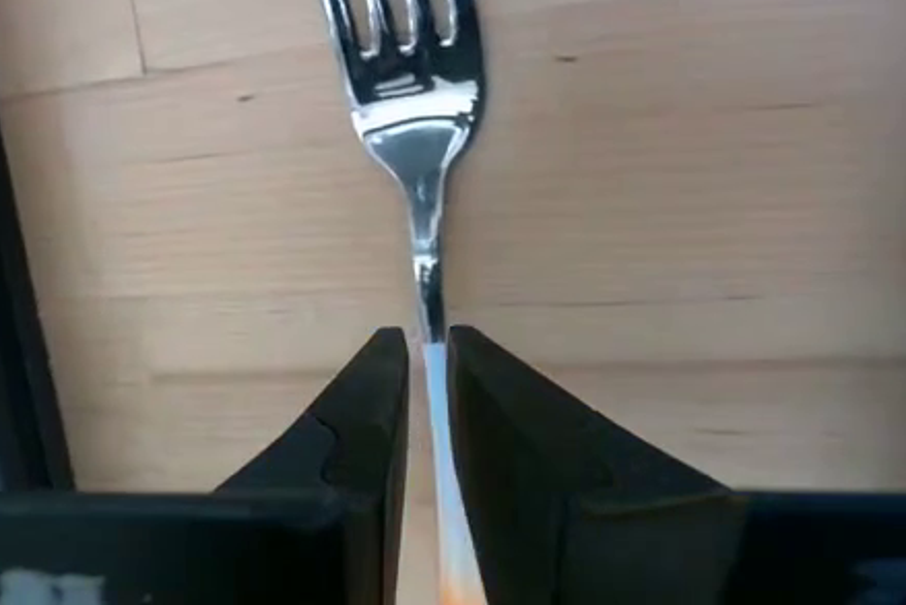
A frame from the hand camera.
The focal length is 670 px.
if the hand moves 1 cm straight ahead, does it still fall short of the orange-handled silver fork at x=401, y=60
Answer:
yep
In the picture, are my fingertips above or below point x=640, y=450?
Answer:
above
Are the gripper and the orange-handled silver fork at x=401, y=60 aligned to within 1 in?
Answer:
nope
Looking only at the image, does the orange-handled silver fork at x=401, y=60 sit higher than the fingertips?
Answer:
yep
